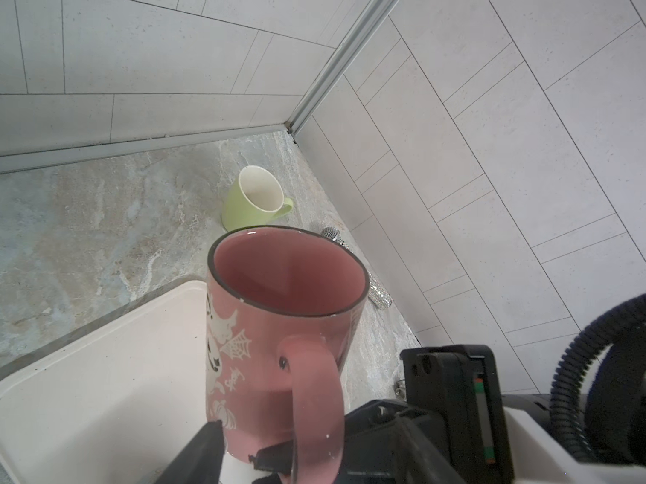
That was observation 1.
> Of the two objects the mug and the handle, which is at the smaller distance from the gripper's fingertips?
The handle.
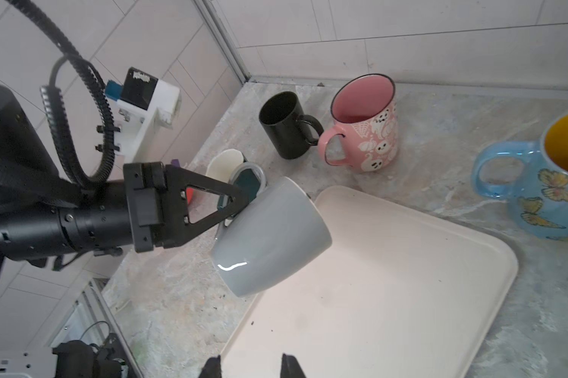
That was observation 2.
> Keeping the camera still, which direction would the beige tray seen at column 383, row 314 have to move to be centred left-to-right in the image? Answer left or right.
Left.
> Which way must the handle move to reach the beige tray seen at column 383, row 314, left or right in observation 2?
Left.
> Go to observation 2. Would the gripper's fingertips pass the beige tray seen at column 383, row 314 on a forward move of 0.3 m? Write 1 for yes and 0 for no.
1
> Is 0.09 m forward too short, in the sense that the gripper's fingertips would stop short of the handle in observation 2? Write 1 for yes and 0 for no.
1
